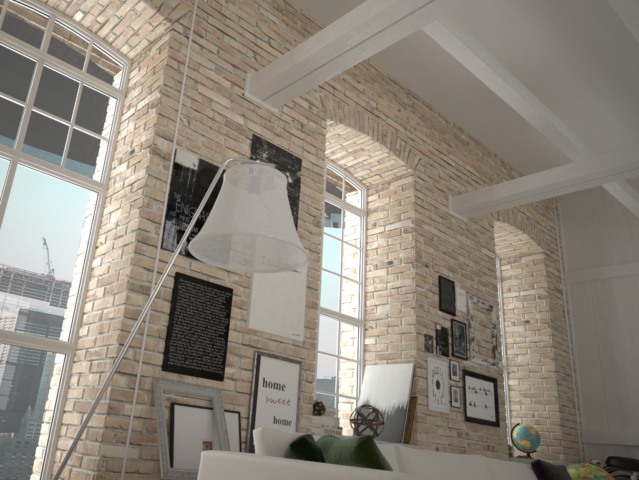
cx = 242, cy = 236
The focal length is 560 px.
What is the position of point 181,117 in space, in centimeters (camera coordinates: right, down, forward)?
(-47, -90, 422)

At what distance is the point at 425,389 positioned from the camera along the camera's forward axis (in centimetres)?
550

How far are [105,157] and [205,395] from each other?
2060mm

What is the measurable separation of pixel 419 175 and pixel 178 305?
3.65 m

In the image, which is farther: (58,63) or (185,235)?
(58,63)

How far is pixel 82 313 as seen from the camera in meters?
4.08

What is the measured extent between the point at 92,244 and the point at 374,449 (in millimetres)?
2862

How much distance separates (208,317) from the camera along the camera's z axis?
397cm

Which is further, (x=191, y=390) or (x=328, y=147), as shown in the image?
(x=328, y=147)

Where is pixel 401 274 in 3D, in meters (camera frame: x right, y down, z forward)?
(1.70, 0.40, 5.94)

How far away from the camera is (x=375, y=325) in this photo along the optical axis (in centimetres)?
601

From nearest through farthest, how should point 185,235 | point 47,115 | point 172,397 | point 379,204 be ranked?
point 185,235, point 172,397, point 47,115, point 379,204

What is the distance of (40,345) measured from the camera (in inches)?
151

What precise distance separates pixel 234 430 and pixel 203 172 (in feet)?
6.19

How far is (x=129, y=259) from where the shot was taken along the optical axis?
12.3ft

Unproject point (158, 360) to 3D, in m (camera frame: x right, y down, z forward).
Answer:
(-0.56, 0.81, 3.66)

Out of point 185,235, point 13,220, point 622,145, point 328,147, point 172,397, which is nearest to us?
point 185,235

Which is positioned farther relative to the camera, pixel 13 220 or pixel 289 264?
pixel 13 220

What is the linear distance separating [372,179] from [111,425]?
4318 mm

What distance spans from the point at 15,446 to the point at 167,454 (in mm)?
1088

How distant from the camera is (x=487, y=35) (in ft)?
18.4

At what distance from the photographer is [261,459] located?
2.22 metres

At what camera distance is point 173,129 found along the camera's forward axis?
415cm
